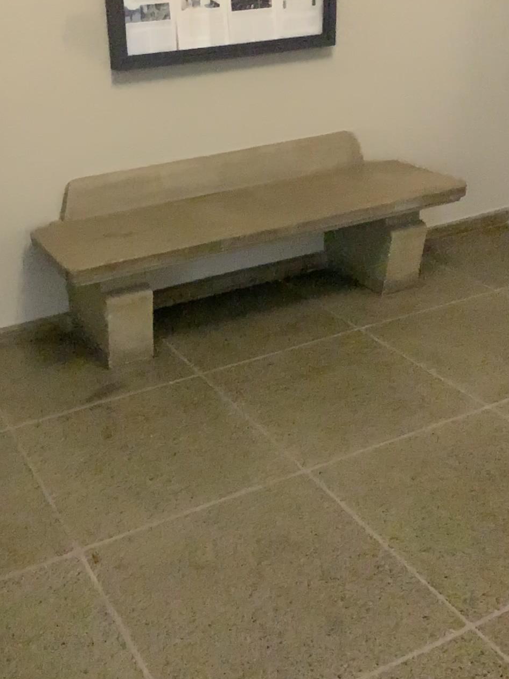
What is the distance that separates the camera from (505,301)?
139 inches

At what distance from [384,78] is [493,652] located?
257cm

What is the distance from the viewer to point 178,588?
2.09 m

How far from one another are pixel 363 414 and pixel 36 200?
145 cm

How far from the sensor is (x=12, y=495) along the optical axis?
243 cm

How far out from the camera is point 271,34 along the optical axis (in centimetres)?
339

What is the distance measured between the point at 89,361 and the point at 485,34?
233cm

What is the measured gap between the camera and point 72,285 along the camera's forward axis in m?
2.98

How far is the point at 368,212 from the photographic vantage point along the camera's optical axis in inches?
131

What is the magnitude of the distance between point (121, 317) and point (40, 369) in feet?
1.18

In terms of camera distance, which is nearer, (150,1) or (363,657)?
(363,657)

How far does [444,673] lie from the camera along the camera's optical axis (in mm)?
1862

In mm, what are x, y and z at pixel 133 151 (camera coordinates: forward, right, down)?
(3304, -470, -732)

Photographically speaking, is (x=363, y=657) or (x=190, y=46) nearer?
(x=363, y=657)

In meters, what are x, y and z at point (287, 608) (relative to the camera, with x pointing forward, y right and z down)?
(2.03, 0.07, 0.62)

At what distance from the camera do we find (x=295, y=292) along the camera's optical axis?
366cm

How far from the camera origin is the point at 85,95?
10.2 feet

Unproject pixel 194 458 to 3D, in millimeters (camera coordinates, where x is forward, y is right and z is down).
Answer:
(2589, -180, 355)

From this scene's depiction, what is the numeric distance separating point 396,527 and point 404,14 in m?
2.34

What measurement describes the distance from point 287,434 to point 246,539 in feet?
1.67
